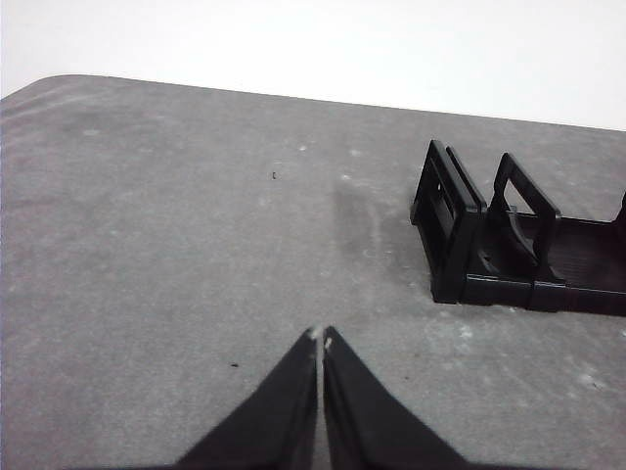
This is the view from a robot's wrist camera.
Distance of the surface at (x=521, y=110) from the lens in inches? Round it. Reply in plain English.
The surface at (x=521, y=110) sits 29 inches from the camera.
Distance of the surface at (x=603, y=177) from the lens in inches? Round it. Reply in plain English.
The surface at (x=603, y=177) sits 22 inches from the camera.
Distance of the surface at (x=611, y=210) from the lens in inches? Round it. Reply in plain English.
The surface at (x=611, y=210) sits 19 inches from the camera.
Distance of the surface at (x=552, y=89) from the lens in inches? Round it. Reply in plain English.
The surface at (x=552, y=89) sits 28 inches from the camera.
Distance of the surface at (x=31, y=170) from the lens in inches? Round it. Reply in plain English.
The surface at (x=31, y=170) sits 17 inches from the camera.
Distance of the surface at (x=46, y=199) from the lens in inches? Round it. Reply in plain English.
The surface at (x=46, y=199) sits 15 inches from the camera.
At what distance from the camera does the surface at (x=261, y=351) appear in inches? Round it. Reply in plain English.
Along the camera's viewing axis, the surface at (x=261, y=351) is 10 inches out.
